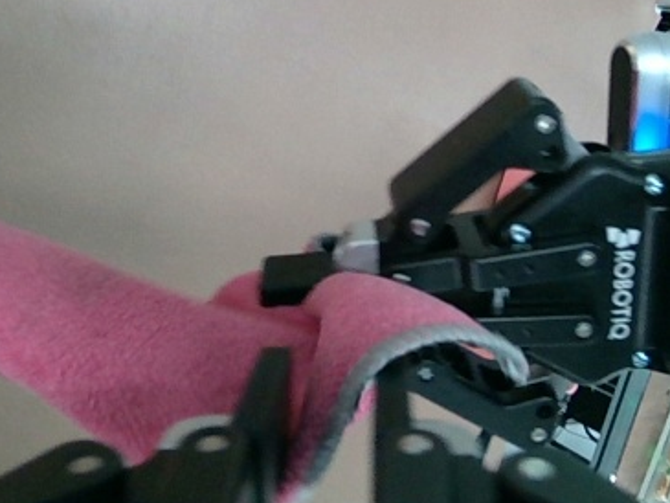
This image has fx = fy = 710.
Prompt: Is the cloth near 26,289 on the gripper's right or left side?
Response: To grasp the cloth near 26,289, the jaws have to slide left.

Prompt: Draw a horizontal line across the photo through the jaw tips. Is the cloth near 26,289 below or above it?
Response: In the photo, the cloth near 26,289 is above the jaw tips.

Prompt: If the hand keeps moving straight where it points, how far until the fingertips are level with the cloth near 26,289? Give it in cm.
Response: To be level with the cloth near 26,289, the gripper must still advance 2.3 cm.

